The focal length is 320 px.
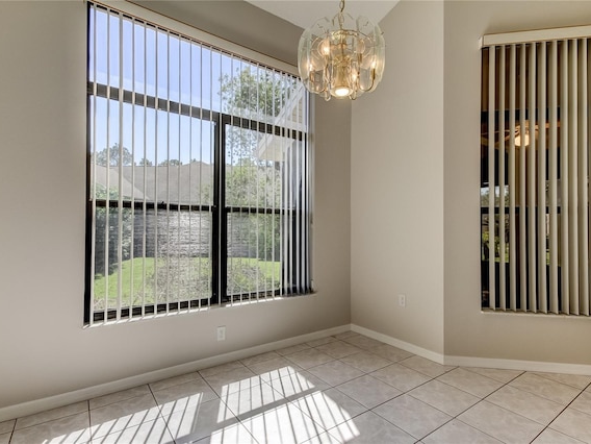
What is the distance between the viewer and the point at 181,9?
2.62 meters

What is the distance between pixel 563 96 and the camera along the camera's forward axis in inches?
98.9

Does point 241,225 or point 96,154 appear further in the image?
point 241,225

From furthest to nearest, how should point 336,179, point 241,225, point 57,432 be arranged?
point 336,179, point 241,225, point 57,432

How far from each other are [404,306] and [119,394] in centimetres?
245

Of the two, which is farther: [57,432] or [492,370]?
[492,370]

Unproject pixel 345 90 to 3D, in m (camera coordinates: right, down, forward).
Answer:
(0.29, -0.75, 1.84)

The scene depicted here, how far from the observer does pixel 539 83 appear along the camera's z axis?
2590mm

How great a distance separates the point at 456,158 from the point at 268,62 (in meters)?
1.89

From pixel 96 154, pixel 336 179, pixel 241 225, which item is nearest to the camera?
pixel 96 154

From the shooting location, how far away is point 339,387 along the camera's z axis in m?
2.37

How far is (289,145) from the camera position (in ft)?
10.4

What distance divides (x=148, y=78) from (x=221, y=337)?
6.94 feet

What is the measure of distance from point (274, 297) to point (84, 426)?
162 cm

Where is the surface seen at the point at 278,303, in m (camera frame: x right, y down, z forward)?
(-0.16, 0.78, 3.11)

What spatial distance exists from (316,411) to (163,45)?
2.85 meters

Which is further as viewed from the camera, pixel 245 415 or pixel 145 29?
pixel 145 29

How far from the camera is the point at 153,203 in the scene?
249 cm

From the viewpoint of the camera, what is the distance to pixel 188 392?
2336 millimetres

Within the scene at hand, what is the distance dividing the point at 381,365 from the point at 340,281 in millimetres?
1048

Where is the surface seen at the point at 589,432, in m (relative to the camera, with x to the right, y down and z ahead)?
(1.69, 1.21, 1.78)

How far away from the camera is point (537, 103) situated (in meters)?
2.63

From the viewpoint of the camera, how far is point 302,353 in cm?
301
